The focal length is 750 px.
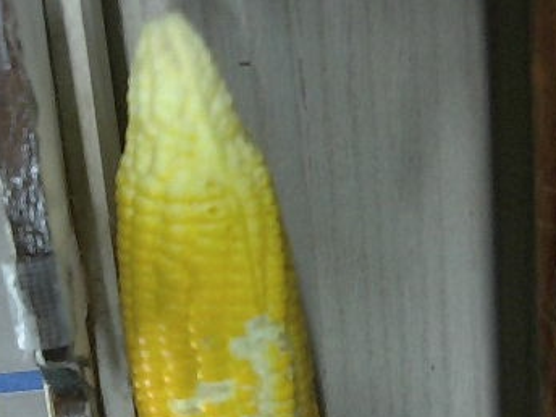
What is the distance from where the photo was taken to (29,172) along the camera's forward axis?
154 millimetres

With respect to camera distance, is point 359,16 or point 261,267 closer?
point 261,267

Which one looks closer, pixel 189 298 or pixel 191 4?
pixel 189 298

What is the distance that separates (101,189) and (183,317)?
3.8cm

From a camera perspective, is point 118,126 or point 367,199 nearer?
point 118,126

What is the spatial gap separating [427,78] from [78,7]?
0.343ft

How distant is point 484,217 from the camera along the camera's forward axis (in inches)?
9.28

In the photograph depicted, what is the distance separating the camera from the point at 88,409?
0.177m

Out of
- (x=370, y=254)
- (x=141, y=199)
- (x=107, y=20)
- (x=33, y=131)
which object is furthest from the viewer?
(x=370, y=254)

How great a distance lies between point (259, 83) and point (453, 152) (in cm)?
6.2

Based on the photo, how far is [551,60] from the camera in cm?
14.5

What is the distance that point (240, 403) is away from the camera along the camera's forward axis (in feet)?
0.631

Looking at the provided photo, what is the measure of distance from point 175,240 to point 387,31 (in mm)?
91

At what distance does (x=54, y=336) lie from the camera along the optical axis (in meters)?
0.162

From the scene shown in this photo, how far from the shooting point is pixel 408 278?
0.238m

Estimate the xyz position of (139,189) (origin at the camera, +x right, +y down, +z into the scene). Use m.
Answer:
(-0.035, -0.005, 0.187)

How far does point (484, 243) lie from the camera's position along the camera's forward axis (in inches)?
9.34

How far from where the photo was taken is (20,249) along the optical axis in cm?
15.7

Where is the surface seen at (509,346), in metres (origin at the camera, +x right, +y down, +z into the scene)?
(0.072, 0.043, 0.245)

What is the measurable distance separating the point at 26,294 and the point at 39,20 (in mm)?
62

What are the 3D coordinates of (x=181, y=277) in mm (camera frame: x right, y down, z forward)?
(-24, 17, 186)

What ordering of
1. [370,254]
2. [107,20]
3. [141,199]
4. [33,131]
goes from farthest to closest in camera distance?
[370,254], [107,20], [141,199], [33,131]
